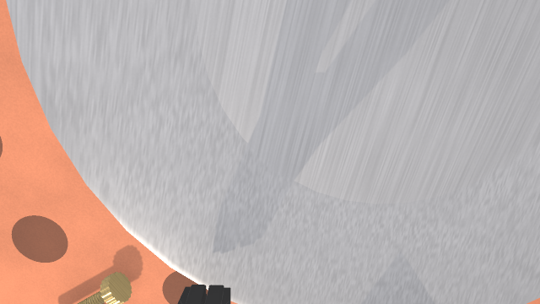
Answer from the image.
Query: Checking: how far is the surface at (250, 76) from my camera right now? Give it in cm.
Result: 13.0 cm
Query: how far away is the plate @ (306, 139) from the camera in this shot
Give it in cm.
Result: 13.8 cm
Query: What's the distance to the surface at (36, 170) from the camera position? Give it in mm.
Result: 144 mm
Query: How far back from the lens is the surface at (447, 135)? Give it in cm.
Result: 13.8 cm
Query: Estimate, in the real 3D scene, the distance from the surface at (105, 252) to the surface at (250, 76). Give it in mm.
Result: 107 mm
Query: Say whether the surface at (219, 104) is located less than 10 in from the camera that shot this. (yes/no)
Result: yes
